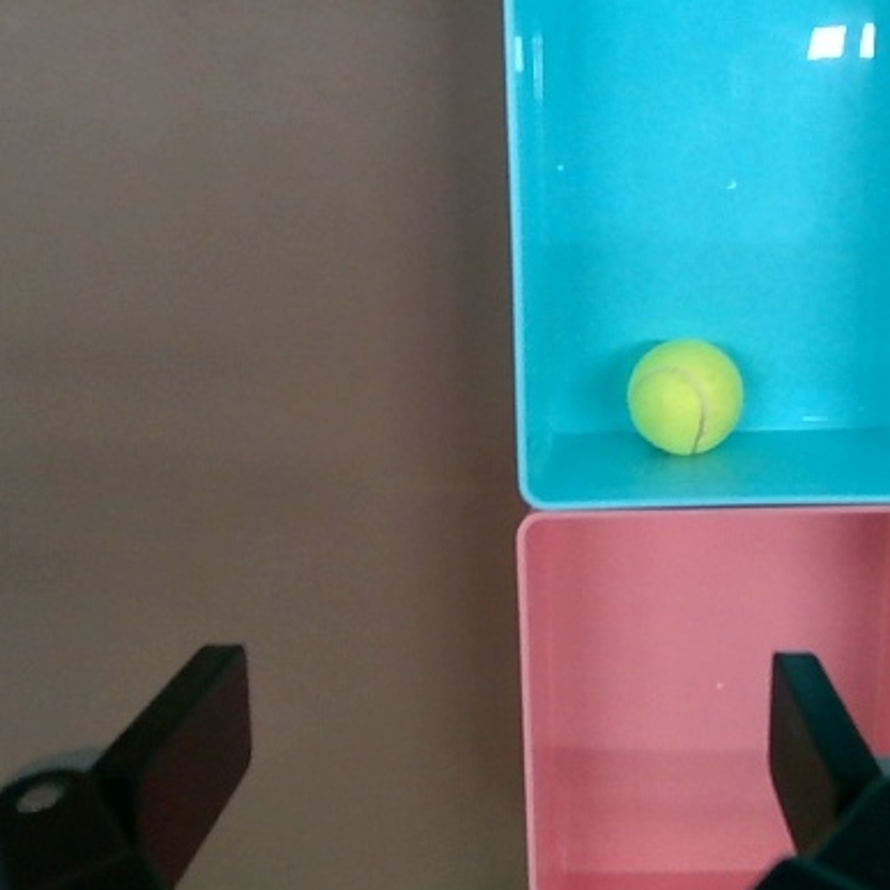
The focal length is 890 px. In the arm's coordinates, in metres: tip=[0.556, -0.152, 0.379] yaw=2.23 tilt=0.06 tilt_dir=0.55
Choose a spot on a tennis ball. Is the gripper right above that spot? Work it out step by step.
Tennis ball: pixel (686, 392)
Where the gripper would land: (555, 337)
Gap right in the picture ~ 0.073 m
Gap up in the picture ~ -0.022 m
Picture right, in the arm's axes = (cos(yaw), sin(yaw)) = (cos(2.23), sin(2.23)) = (-0.612, 0.790)
Picture up, in the arm's axes = (-sin(yaw), cos(yaw)) = (-0.790, -0.612)
Move = gap right * picture right + gap up * picture up = 0.073 * (-0.612, 0.790) + (-0.022) * (-0.790, -0.612) = (-0.027, 0.071) m
Target = tip + move = (0.556, -0.152) + (-0.027, 0.071) = (0.529, -0.081) m
Distance to move = sqrt((-0.027)**2 + 0.071**2) = 0.076 m
Lined up (within 0.02 m)? 0.076 >= 0.02, so no
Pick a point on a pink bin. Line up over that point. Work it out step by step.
Pink bin: pixel (654, 610)
Where the gripper would land: (555, 337)
Gap right in the picture ~ 0.061 m
Gap up in the picture ~ -0.183 m
Picture right, in the arm's axes = (cos(yaw), sin(yaw)) = (cos(2.23), sin(2.23)) = (-0.612, 0.790)
Picture up, in the arm's axes = (-sin(yaw), cos(yaw)) = (-0.790, -0.612)
Move = gap right * picture right + gap up * picture up = 0.061 * (-0.612, 0.790) + (-0.183) * (-0.790, -0.612) = (0.107, 0.160) m
Target = tip + move = (0.556, -0.152) + (0.107, 0.160) = (0.663, 0.008) m
Distance to move = sqrt(0.107**2 + 0.160**2) = 0.192 m
Already lined up (within 0.02 m)? 0.192 >= 0.02, so no
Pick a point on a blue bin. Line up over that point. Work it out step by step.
Blue bin: pixel (762, 24)
Where the gripper would land: (555, 337)
Gap right in the picture ~ 0.122 m
Gap up in the picture ~ 0.182 m
Picture right, in the arm's axes = (cos(yaw), sin(yaw)) = (cos(2.23), sin(2.23)) = (-0.612, 0.790)
Picture up, in the arm's axes = (-sin(yaw), cos(yaw)) = (-0.790, -0.612)
Move = gap right * picture right + gap up * picture up = 0.122 * (-0.612, 0.790) + 0.182 * (-0.790, -0.612) = (-0.218, -0.015) m
Target = tip + move = (0.556, -0.152) + (-0.218, -0.015) = (0.338, -0.167) m
Distance to move = sqrt((-0.218)**2 + (-0.015)**2) = 0.219 m
Already lined up (within 0.02 m)? 0.219 >= 0.02, so no
